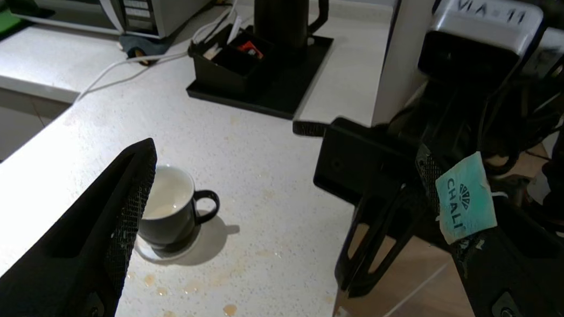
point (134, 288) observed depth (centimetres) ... 43
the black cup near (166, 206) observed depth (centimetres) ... 43
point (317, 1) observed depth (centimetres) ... 107
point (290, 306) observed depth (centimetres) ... 43
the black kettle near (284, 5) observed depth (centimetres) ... 74
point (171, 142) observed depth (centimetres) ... 64
